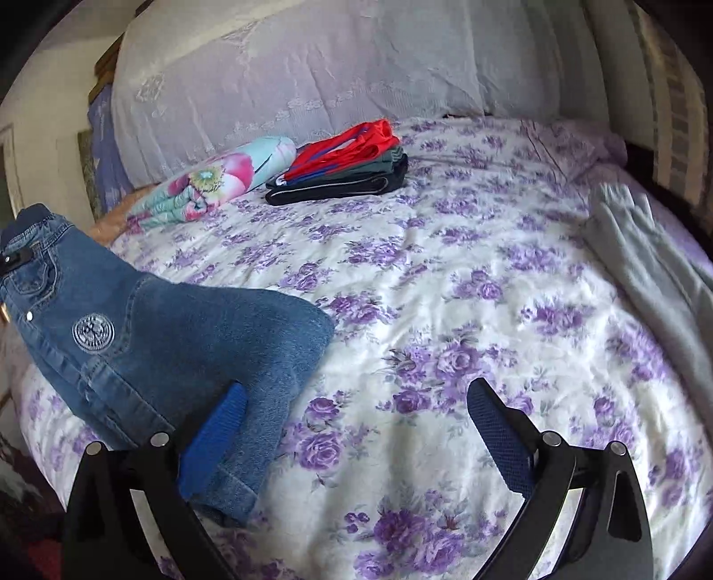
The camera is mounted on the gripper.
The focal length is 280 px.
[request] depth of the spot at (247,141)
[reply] 77.4 cm from the camera.
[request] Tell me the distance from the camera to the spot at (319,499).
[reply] 10.1 cm.
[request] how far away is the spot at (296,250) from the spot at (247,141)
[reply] About 75.8 cm apart.
